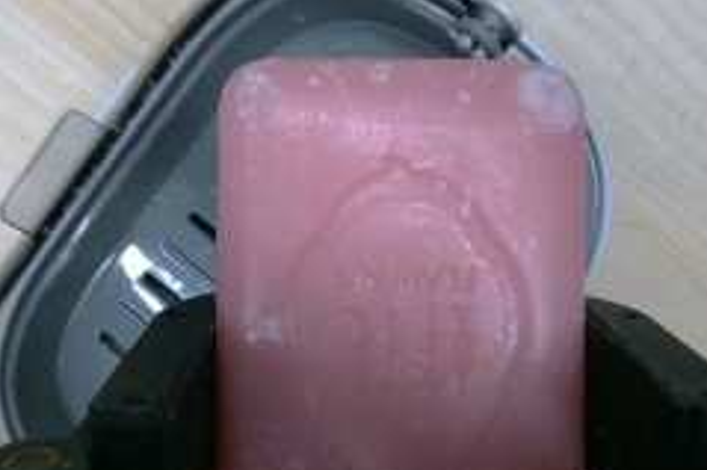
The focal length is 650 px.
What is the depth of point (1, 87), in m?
0.152
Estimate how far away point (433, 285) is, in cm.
8.1
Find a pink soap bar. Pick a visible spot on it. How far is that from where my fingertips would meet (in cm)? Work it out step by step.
Where the fingertips would meet: at (389, 338), depth ≈ 11.2 cm
Pink soap bar: at (403, 161), depth ≈ 8.1 cm
Ahead = object depth - fingertip depth = 8.1 - 11.2 = -3.1 cm
Right of the fingertips ≈ -0.1 cm
Down from the fingertips ≈ -2.4 cm
Total distance = √(ahead² + right² + down²) = √((-3.1)² + (-0.1)² + (-2.4)²) = 3.9 cm
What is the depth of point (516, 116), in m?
0.081
